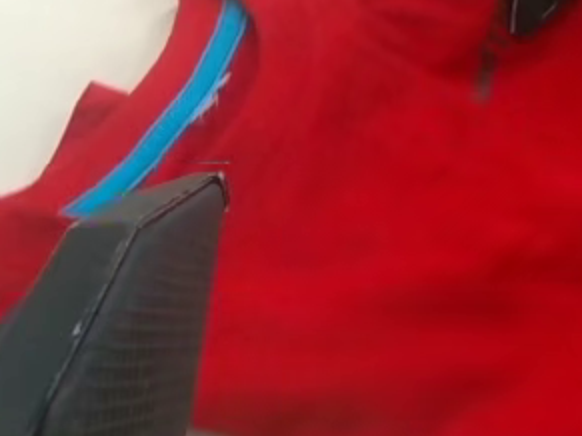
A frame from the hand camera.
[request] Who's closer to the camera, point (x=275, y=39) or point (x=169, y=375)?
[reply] Point (x=169, y=375)
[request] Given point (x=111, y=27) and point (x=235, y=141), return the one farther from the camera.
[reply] Point (x=111, y=27)
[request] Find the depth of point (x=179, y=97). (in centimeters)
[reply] 24.8 cm
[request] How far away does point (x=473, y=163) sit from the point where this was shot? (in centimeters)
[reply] 22.4 cm
